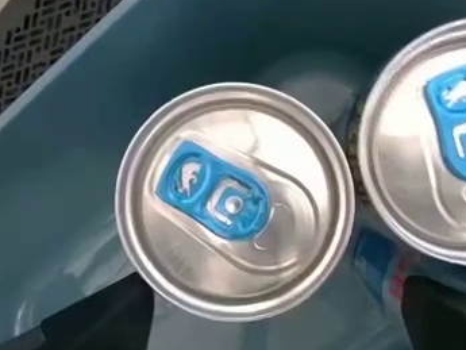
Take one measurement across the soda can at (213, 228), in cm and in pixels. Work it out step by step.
Actual span ≈ 5.0 cm
Edge pixels: (165, 296), (303, 106)
Apparent span = √((303 − 165)² + (296 − 106)²) = 235 px
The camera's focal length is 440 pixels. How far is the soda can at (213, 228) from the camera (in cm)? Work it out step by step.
Depth = focal length × actual span / apparent span = 440 × 5.0 / 235 = 9.4 cm
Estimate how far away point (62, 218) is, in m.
0.183
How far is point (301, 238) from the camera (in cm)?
9.4
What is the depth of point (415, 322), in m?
0.100
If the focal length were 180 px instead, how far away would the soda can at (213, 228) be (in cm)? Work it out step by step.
Depth = focal length × actual span / apparent span = 180 × 5.0 / 235 = 3.8 cm
